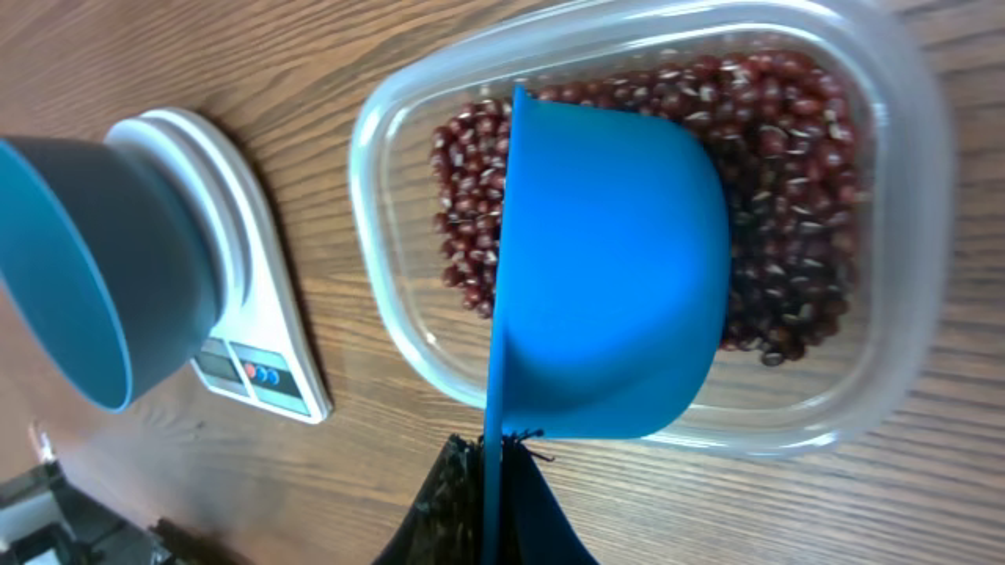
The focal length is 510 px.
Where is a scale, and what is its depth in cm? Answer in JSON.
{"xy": [253, 363], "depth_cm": 36.5}
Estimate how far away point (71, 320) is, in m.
0.350
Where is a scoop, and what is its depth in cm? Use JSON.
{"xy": [613, 275], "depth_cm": 10.3}
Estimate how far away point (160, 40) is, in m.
0.325
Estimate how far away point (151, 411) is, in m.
0.568
